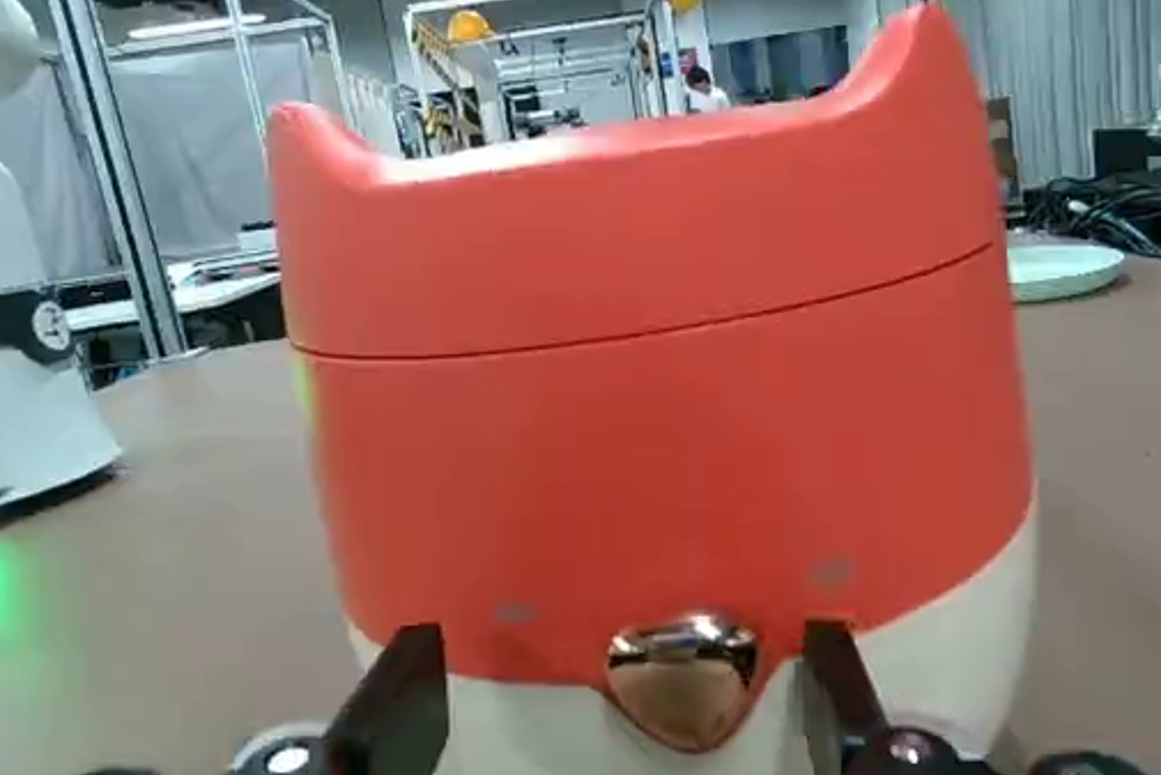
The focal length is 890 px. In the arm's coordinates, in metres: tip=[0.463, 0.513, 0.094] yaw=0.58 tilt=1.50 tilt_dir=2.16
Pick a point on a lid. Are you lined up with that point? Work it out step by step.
Lid: pixel (679, 221)
Where the gripper would land if it went straight down: (630, 646)
Error right in the picture: about 0.020 m
Error up in the picture: about -0.001 m
Picture right, in the arm's axes = (cos(yaw), sin(yaw)) = (cos(0.58), sin(0.58)) = (0.836, 0.548)
Picture up, in the arm's axes = (-sin(yaw), cos(yaw)) = (-0.548, 0.836)
Move = error right * picture right + error up * picture up = 0.020 * (0.836, 0.548) + (-0.001) * (-0.548, 0.836) = (0.017, 0.010) m
Goal = tip + move = (0.463, 0.513) + (0.017, 0.010) = (0.480, 0.523) m
Length of the move = sqrt(0.017^2 + 0.010^2) = 0.01972 m
Lined up (within 0.02 m)? 0.01972 < 0.02, so yes
